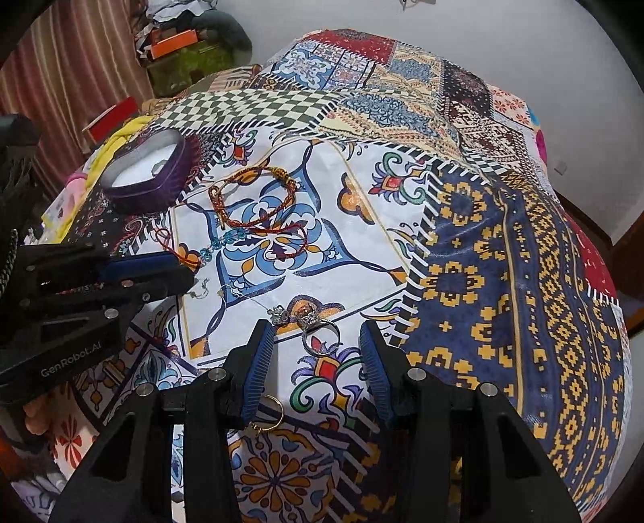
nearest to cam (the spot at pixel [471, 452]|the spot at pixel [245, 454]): spot at pixel [471, 452]
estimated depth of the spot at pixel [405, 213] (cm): 16.6
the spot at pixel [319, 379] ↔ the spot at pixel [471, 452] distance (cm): 8.3
